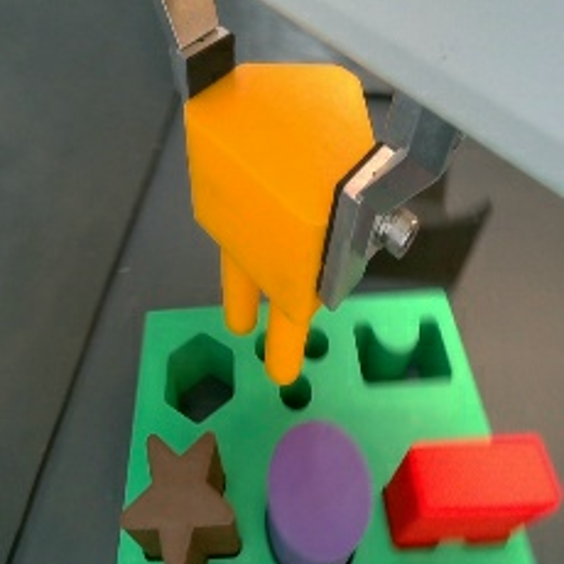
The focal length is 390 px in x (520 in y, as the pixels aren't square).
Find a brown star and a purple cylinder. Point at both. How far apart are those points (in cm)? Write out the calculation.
Brown star: pixel (177, 501), depth ~ 18.2 cm
Purple cylinder: pixel (315, 501), depth ~ 17.9 cm
Difference across the image ~ 6.5 cm
Depth difference = 18.2 - 17.9 = 0.3 cm
Total distance = sqrt(difference across the image**2 + depth difference**2) = sqrt(6.5**2 + 0.3**2) = 6.5 cm
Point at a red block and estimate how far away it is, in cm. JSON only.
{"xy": [469, 491], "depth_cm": 17.6}
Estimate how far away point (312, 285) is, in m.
0.13
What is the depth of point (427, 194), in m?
0.40
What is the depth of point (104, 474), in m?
0.29
